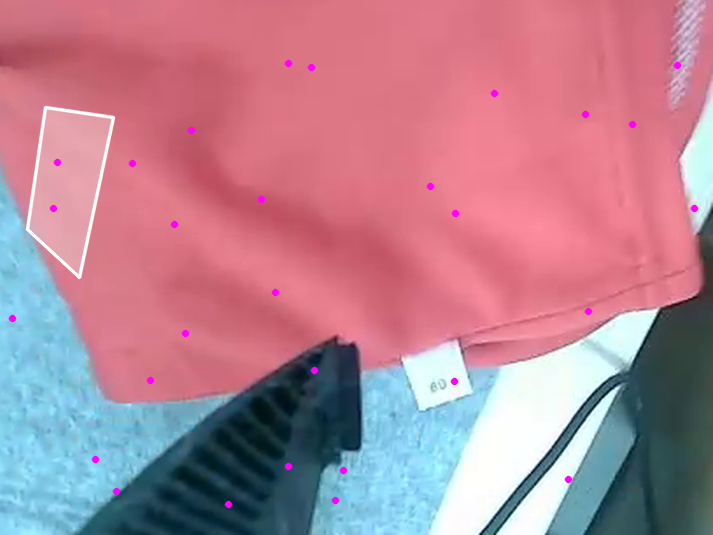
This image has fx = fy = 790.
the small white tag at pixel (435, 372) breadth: 1.8 centimetres
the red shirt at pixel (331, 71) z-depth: 21.0 centimetres
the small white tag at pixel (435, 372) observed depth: 23.6 centimetres
